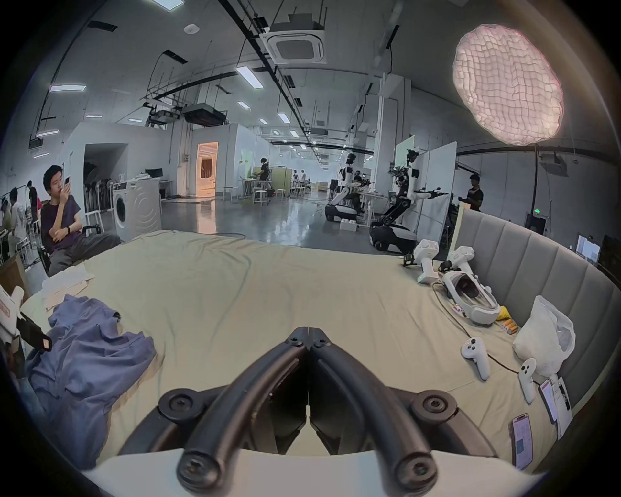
How far is the point at (340, 323) from me, looking through this camera? Measure in cm.
approximately 45 centimeters
Okay, the point at (390, 224) versus the point at (415, 112): which one's closer to the camera?
the point at (390, 224)
How far is the point at (340, 323) from the point at (415, 112)? Measure in cm.
approximately 763 centimeters
